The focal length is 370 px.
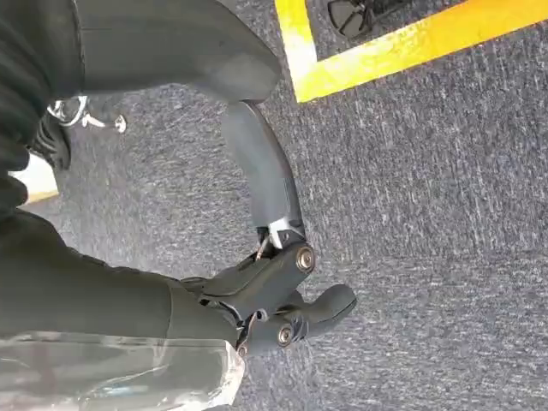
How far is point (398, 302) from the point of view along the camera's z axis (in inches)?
25.90

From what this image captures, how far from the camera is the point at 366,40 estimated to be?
0.606 m

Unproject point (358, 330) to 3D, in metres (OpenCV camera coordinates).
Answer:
(0.166, 0.246, 0.719)

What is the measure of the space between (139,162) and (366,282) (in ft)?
2.304

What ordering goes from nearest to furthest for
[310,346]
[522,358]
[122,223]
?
[522,358] < [310,346] < [122,223]

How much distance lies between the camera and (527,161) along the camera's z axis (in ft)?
1.653

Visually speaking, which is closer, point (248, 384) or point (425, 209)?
point (425, 209)

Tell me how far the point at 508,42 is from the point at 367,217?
1.094 feet

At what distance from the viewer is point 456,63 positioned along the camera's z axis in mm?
534

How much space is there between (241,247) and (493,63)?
2.004 ft

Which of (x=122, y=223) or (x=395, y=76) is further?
(x=122, y=223)

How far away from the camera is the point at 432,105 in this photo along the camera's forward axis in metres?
0.563

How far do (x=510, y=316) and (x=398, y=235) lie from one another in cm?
20.7

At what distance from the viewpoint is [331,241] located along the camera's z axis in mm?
714

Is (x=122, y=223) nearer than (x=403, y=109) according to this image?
No

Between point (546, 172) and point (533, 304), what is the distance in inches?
7.74

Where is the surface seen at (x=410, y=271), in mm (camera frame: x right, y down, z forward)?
(237, 115, 634)

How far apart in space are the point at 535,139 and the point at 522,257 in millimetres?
170

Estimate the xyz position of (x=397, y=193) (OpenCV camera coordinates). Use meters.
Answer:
(0.210, -0.021, 0.621)

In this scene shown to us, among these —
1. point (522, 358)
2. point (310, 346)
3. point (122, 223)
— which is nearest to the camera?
point (522, 358)

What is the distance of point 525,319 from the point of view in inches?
21.37

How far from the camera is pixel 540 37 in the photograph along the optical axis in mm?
471

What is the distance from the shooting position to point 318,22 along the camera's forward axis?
0.648 metres
